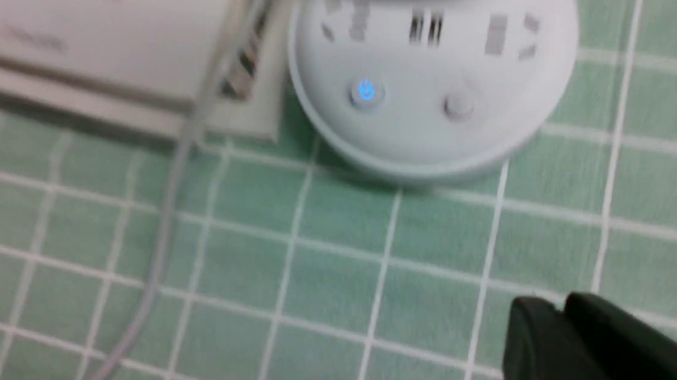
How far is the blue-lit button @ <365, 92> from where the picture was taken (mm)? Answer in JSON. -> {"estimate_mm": 253}
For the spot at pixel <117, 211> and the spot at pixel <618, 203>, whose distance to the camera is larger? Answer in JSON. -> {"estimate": "spot at pixel <117, 211>"}
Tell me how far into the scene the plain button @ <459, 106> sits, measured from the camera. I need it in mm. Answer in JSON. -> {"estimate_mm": 245}
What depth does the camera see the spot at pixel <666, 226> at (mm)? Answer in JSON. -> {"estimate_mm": 252}
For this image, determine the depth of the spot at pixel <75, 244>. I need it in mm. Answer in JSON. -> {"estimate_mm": 305}
